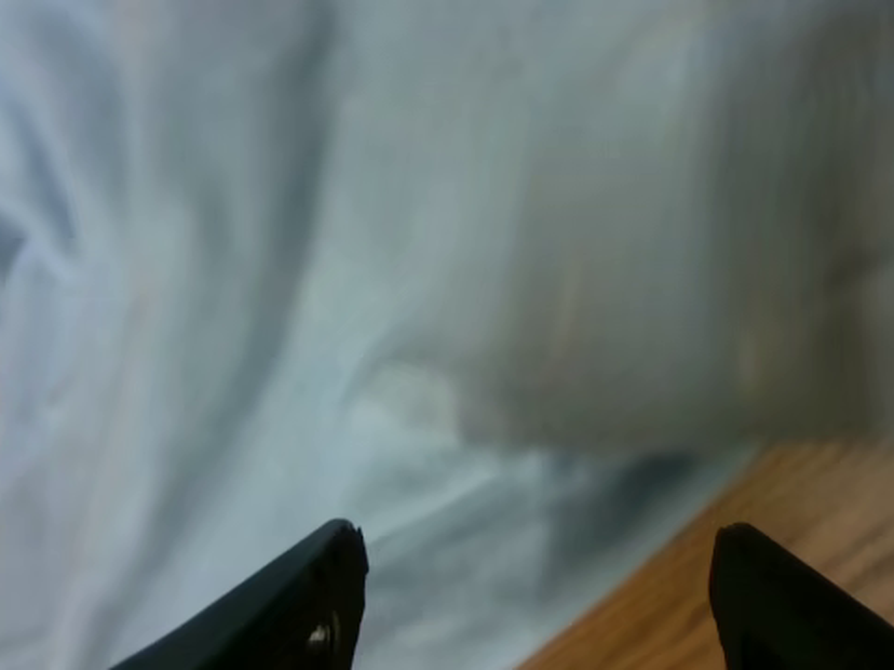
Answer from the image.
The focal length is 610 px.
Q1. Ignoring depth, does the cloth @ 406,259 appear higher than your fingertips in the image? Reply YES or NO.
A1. YES.

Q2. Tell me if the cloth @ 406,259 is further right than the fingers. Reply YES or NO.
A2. NO

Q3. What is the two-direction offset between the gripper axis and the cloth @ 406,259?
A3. Move the gripper 3.2 centimeters to the left and 2.6 centimeters up.

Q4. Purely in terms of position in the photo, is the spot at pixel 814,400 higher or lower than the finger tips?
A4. The spot at pixel 814,400 is higher in the photo.

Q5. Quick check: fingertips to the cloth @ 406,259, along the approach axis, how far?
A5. 7.0 centimeters or so.

